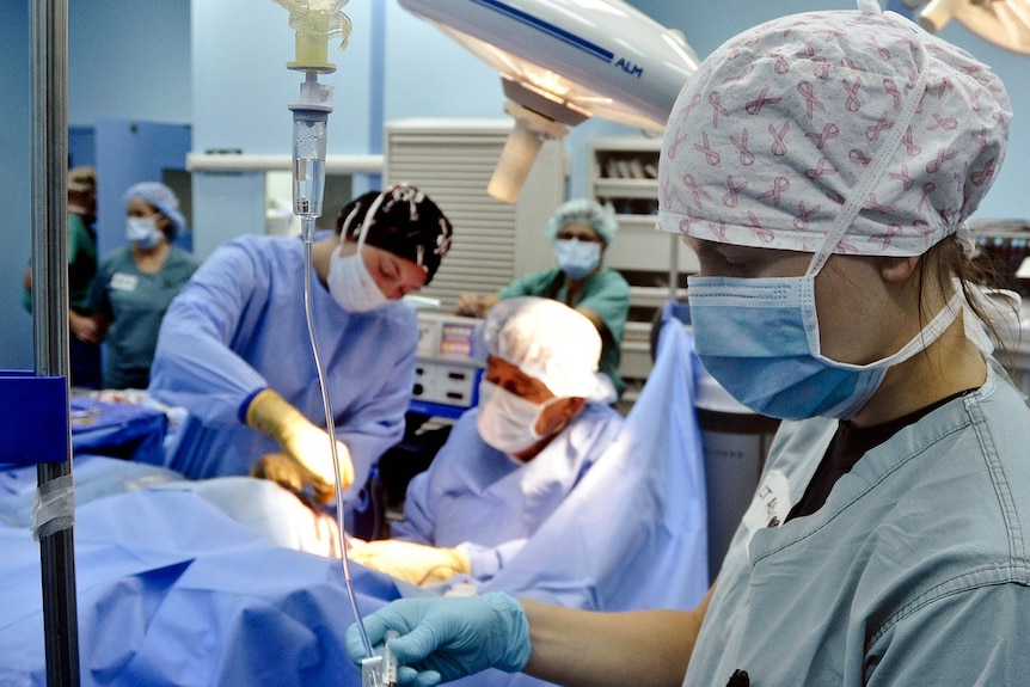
Query: What distance separates the white surgical cap at column 549, row 345 from the camera?
Result: Approx. 186 centimetres.
Query: How far is the iv tubing from where the picture was taken?
Result: Approx. 109 centimetres.
